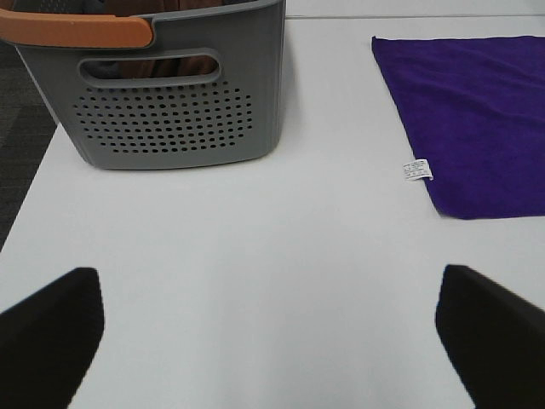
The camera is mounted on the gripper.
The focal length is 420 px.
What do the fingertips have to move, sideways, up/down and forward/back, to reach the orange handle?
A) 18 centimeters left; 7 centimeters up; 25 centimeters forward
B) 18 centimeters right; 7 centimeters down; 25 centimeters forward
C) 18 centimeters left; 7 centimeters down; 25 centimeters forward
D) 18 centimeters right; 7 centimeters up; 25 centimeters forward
A) 18 centimeters left; 7 centimeters up; 25 centimeters forward
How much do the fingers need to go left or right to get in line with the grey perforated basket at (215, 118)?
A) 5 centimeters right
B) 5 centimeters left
B) 5 centimeters left
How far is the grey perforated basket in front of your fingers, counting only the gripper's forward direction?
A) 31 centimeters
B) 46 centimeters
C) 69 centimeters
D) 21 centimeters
A) 31 centimeters
